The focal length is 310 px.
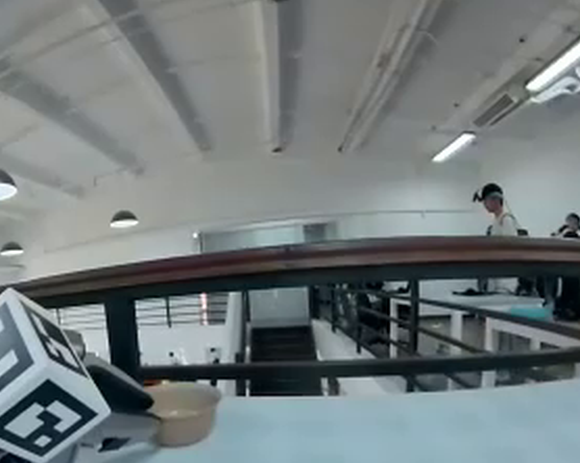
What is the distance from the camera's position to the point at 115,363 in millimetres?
545

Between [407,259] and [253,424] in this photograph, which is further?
[407,259]

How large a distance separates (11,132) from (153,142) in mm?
2455

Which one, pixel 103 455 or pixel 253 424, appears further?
pixel 253 424

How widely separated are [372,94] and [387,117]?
3.024ft

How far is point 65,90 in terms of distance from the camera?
351.5cm

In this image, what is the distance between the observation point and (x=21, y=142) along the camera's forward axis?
384.9 cm

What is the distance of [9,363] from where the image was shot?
111mm

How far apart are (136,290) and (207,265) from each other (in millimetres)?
155

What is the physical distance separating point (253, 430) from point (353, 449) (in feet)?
0.389

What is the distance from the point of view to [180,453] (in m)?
0.261

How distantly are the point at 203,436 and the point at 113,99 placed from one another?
4.926 m

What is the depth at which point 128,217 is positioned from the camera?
5357 mm

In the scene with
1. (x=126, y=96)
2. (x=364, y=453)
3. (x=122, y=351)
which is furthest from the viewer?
(x=126, y=96)

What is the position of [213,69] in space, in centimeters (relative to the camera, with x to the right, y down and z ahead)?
(-85.9, -220.6, 428.2)

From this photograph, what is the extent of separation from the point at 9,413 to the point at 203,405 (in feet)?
0.876

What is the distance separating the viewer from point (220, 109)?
17.310ft

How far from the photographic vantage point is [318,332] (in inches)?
222.60

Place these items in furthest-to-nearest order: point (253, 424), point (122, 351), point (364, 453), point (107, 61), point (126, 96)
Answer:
1. point (126, 96)
2. point (107, 61)
3. point (122, 351)
4. point (253, 424)
5. point (364, 453)

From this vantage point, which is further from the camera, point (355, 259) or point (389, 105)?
point (389, 105)

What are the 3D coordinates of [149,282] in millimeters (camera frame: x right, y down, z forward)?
(-266, 90, 568)

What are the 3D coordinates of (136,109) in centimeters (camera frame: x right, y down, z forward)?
(-211.3, -197.0, 451.8)

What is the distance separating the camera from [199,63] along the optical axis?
13.406ft
